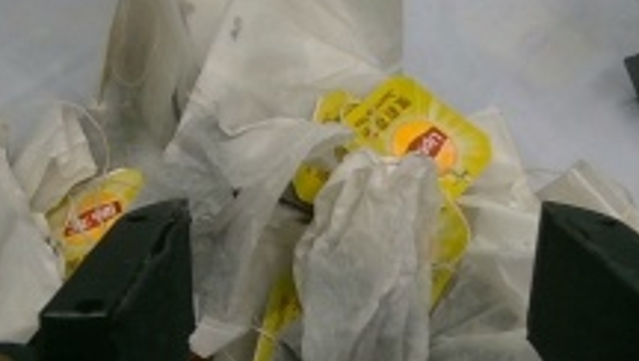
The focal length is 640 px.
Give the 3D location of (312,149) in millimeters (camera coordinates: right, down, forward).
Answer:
(-2, -6, 124)

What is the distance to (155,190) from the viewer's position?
0.130 metres

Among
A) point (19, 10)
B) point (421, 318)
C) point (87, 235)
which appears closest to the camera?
point (421, 318)

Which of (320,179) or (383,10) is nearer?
(320,179)

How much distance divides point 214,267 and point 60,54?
147 millimetres

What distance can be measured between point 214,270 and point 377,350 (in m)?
0.036

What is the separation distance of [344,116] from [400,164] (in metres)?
0.027

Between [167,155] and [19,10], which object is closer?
[167,155]

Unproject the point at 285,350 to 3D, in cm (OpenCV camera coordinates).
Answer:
(-0.7, 3.3, 12.3)

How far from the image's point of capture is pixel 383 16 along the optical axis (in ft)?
0.533

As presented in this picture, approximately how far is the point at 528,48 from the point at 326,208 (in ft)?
0.562

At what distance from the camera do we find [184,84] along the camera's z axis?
0.491ft

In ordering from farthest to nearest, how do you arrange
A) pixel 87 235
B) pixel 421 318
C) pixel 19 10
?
pixel 19 10
pixel 87 235
pixel 421 318

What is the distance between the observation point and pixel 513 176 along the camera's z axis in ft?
0.506

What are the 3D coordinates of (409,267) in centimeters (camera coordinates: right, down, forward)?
(1.7, 1.7, 12.3)

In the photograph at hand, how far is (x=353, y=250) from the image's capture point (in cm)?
12.3

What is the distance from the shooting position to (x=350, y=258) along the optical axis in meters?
0.123

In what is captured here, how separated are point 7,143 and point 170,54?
0.151ft

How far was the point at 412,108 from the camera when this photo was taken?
15.7cm

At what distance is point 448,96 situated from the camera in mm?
249

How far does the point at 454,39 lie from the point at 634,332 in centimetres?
20.7

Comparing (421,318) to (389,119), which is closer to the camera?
(421,318)

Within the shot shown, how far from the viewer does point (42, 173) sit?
0.144 meters
